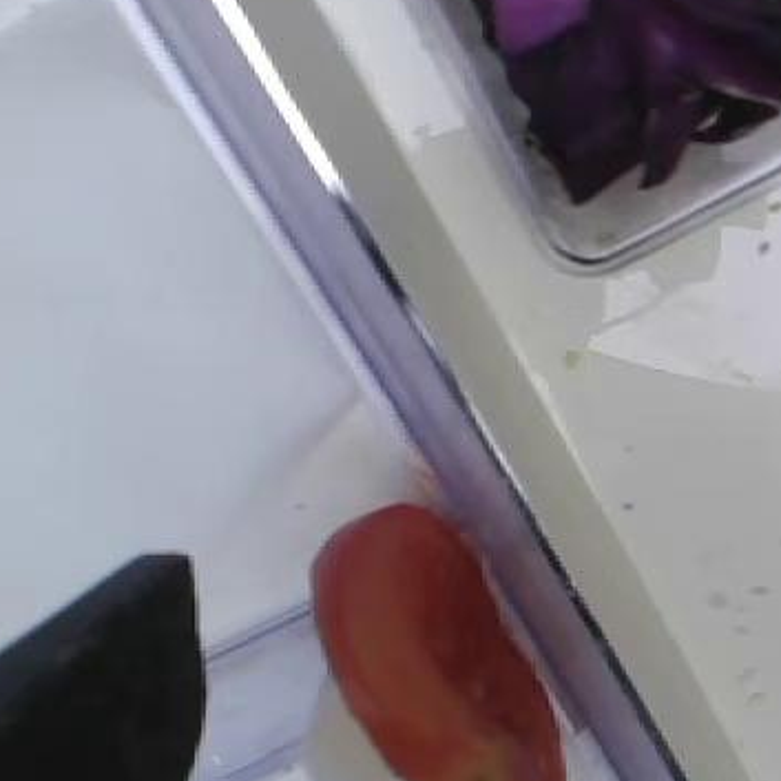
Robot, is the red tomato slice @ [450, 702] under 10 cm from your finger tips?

yes

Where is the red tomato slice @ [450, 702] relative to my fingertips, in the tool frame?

1.5 cm to the left, then 5.0 cm down, then 5.1 cm forward

